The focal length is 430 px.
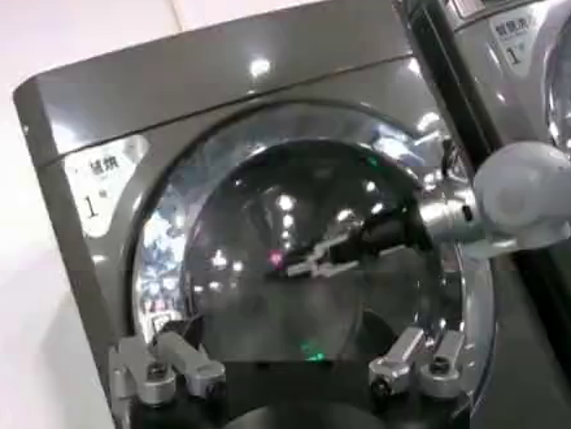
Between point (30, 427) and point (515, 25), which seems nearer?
point (515, 25)

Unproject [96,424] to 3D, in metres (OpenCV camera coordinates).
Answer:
(-0.544, 0.604, 1.195)

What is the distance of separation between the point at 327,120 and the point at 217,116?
165mm

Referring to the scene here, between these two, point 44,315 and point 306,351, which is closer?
point 306,351

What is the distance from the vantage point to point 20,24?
1.407 m

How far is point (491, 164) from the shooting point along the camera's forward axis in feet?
1.478

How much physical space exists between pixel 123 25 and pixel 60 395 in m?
1.226

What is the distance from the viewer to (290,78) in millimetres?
684

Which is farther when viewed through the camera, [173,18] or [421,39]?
[173,18]

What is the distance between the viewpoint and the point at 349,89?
70.3 cm

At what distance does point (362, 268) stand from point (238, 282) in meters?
0.188

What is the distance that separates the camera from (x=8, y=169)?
1.301 meters

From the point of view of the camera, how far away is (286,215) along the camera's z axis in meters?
0.644

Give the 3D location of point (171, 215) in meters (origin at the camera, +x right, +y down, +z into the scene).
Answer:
(-0.156, 0.001, 0.581)

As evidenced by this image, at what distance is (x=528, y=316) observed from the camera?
0.724 m

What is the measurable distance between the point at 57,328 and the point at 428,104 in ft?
3.832

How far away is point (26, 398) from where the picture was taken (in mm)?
1171

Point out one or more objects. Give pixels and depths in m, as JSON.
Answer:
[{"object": "dryer door", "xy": [293, 225], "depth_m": 0.643}]
